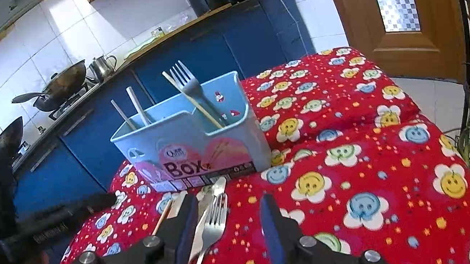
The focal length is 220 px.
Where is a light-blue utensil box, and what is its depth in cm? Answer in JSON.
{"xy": [182, 151], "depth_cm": 25.5}
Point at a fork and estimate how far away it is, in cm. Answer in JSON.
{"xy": [216, 218], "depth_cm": 22.4}
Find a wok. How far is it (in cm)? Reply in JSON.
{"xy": [65, 84], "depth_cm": 73.6}
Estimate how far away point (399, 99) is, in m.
0.22
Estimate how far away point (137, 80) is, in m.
0.79
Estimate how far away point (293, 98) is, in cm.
34.5
